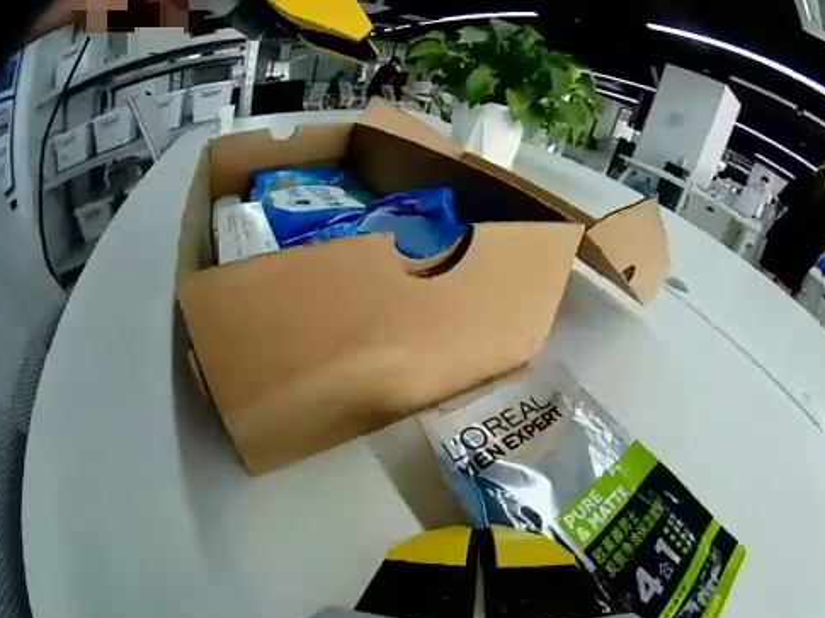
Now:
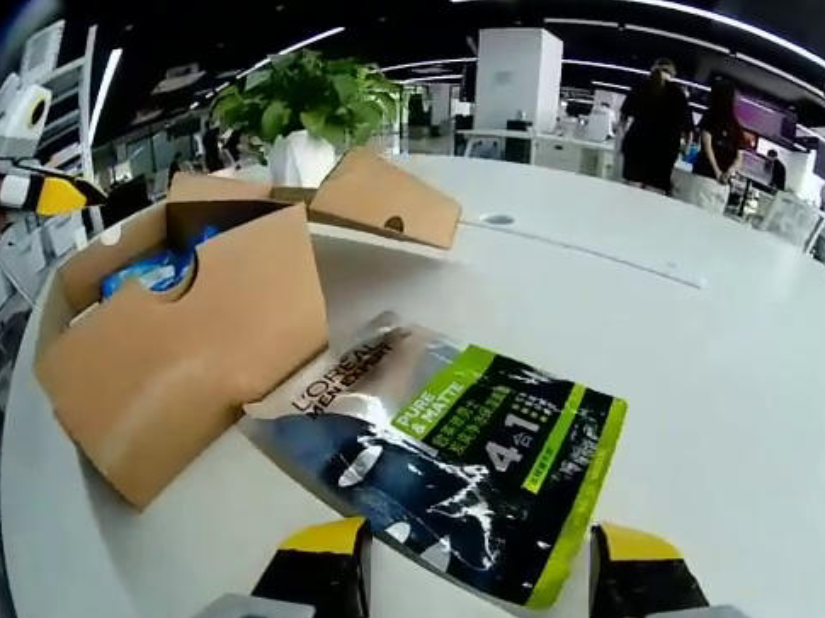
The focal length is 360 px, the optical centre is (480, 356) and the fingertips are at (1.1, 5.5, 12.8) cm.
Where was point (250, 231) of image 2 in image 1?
[531, 234]
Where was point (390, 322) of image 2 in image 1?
[561, 379]
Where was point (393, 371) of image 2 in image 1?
[563, 450]
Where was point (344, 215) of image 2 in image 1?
[604, 252]
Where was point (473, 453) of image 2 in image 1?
[624, 577]
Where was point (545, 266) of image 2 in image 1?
[711, 360]
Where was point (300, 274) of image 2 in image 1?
[543, 298]
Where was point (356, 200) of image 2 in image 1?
[619, 239]
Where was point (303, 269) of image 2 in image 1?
[548, 294]
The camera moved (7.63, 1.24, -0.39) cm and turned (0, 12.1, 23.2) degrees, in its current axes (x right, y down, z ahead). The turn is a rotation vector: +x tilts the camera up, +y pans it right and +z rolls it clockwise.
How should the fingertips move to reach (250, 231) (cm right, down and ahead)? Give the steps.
Same point in image 1: (531, 234)
Lens distortion: too large to triangulate
Estimated depth ≈ 13.2 cm
Right of the camera ≈ -10.4 cm
Down from the camera ≈ -5.7 cm
Offset = (right, down, depth) − fingertips = (-10.4, -5.7, 13.2) − (1.1, 5.5, 12.8) = (-11.5, -11.2, 0.4) cm
Would closing now pinch that exact spot? no
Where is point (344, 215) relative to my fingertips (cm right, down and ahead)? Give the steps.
Same point in image 1: (604, 252)
Lens distortion: too large to triangulate
Estimated depth ≈ 17.9 cm
Right of the camera ≈ -7.5 cm
Down from the camera ≈ -7.9 cm
Offset = (right, down, depth) − fingertips = (-7.5, -7.9, 17.9) − (1.1, 5.5, 12.8) = (-8.6, -13.4, 5.1) cm
Would closing now pinch that exact spot? no
